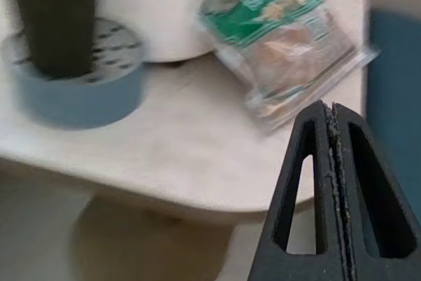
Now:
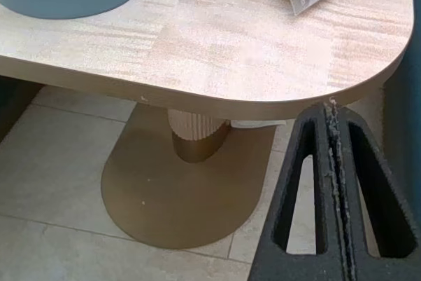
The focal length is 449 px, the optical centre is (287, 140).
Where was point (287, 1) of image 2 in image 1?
[257, 122]
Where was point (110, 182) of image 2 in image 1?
[79, 242]
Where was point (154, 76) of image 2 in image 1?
[146, 185]
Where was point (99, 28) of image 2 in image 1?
[103, 139]
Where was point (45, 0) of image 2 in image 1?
[62, 116]
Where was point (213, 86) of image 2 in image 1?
[193, 196]
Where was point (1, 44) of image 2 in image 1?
[22, 151]
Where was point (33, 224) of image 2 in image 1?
out of view
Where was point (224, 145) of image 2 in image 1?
hidden
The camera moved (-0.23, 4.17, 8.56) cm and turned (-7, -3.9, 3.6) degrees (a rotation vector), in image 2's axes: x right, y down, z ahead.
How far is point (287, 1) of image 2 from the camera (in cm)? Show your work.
In image 1: (257, 122)
Lens distortion: small
Corrected for the turn = (257, 122) rotated by (7, 3.9, -3.6) degrees = (285, 68)
Disparity in y = 68 - 1 = 67 px
Pixels from centre = 68 - 140 = -72 px
Depth = (focal length × move down - pixels from centre × move ahead) / disparity = (449 × 4.17 - (-72) × 8.56) / 67 = (1872.33 - (-616.32)) / 67 = 2488.65 / 67 = 37.1 cm
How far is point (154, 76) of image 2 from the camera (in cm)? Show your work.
In image 1: (146, 185)
Lens distortion: small
Corrected for the turn = (146, 185) rotated by (7, 3.9, -3.6) degrees = (181, 137)
Disparity in y = 137 - 76 = 61 px
Pixels from centre = 137 - 140 = -3 px
Depth = (focal length × move down - pixels from centre × move ahead) / disparity = (449 × 4.17 - (-3) × 8.56) / 61 = (1872.33 - (-25.68)) / 61 = 1898.01 / 61 = 31.1 cm
